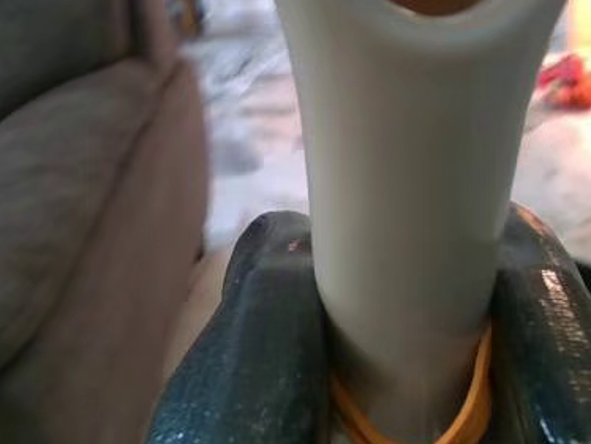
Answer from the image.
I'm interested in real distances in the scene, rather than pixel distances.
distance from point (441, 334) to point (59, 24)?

approximately 101.1 cm

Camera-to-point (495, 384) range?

approximately 6.6 cm

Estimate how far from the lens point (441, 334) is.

approximately 6.7 cm

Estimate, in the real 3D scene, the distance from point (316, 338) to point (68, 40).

approximately 100.7 cm

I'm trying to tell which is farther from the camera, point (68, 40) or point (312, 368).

point (68, 40)

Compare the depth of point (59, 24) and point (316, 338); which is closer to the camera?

point (316, 338)

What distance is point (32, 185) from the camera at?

approximately 84.7 cm

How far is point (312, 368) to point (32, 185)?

approximately 85.7 cm

